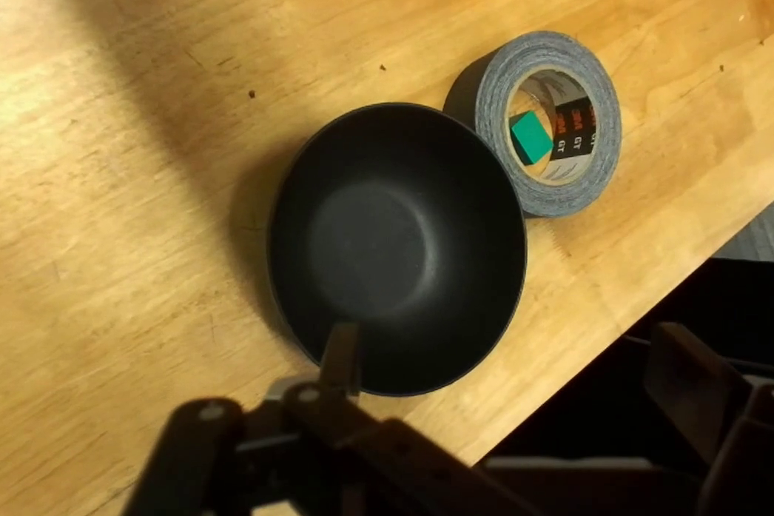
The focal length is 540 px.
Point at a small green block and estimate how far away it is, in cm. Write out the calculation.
Pixel: (532, 141)
Edge pixels: (516, 115), (541, 158)
Span in the image = sqrt((541 - 516)^2 + (158 - 115)^2) = 50 px
Actual span ≈ 3.5 cm
Distance from the camera = focal length * actual span / span in the image = 540 * 3.5 / 50 = 37.8 cm
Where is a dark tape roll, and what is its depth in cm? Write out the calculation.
Pixel: (542, 65)
Edge pixels: (494, 51), (603, 188)
Span in the image = sqrt((603 - 494)^2 + (188 - 51)^2) = 175 px
Actual span ≈ 12.8 cm
Distance from the camera = focal length * actual span / span in the image = 540 * 12.8 / 175 = 39.5 cm
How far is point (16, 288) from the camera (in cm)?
29.5
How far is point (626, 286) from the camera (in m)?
0.48
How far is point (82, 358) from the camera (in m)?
0.31
